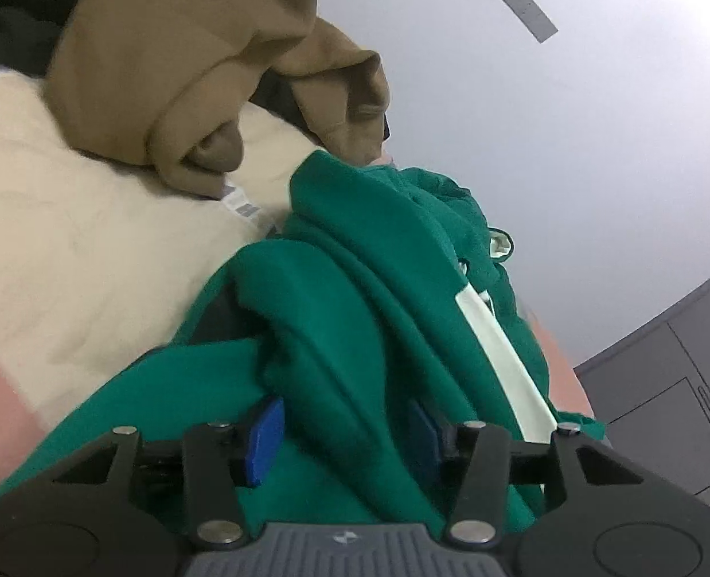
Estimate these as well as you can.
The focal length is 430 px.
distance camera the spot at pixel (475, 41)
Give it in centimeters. Roughly 127.1 cm.
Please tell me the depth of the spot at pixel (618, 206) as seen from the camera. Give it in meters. Around 1.418 m.
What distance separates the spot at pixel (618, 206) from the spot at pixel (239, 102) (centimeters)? 161.4 cm
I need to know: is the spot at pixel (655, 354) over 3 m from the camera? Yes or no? no
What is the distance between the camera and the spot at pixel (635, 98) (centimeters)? It's roughly 120.1 cm from the lens.
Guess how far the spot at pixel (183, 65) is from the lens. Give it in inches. Close to 8.6 in.
